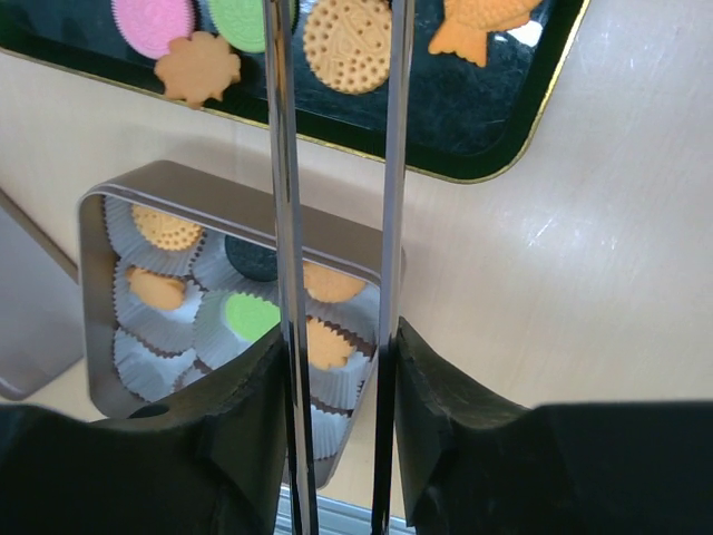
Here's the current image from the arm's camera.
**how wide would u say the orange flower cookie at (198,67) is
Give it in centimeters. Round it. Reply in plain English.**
About 4 cm.

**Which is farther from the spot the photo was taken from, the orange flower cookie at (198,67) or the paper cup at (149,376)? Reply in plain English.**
The farther one is the paper cup.

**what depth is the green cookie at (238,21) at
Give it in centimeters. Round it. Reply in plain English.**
Looks like 22 cm.

